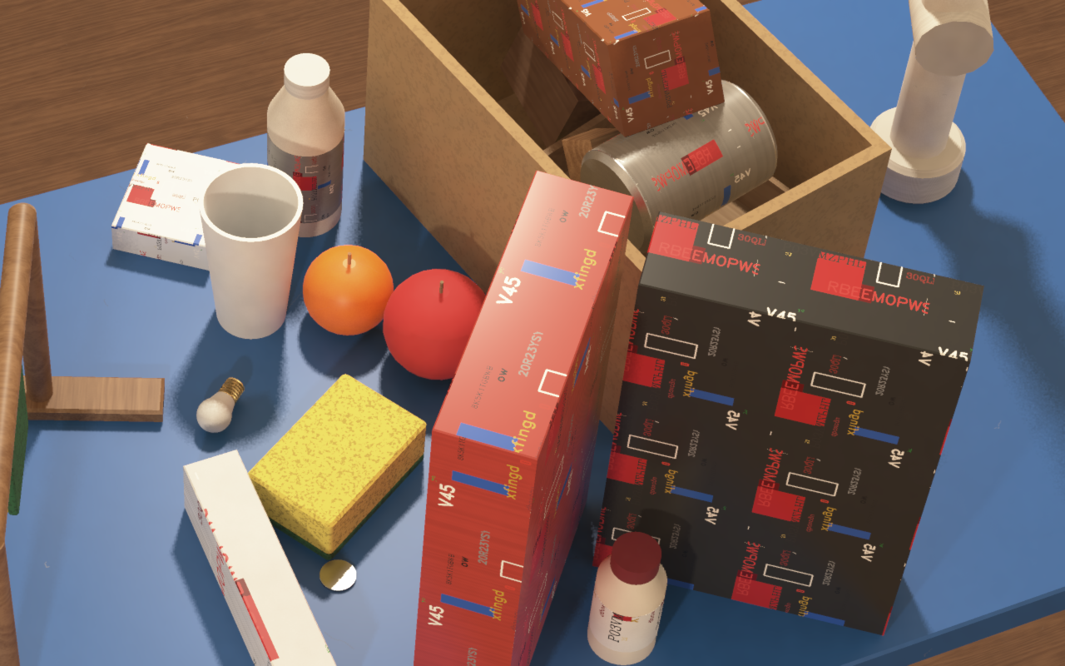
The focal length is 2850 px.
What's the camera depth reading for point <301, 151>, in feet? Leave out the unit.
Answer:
6.2
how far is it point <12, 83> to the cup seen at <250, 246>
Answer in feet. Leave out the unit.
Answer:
4.3
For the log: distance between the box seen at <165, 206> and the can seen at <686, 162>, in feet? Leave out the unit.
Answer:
1.2
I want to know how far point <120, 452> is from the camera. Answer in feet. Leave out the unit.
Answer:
6.1
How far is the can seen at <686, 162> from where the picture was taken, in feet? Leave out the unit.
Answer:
5.9
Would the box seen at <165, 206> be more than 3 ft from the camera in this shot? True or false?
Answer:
True.
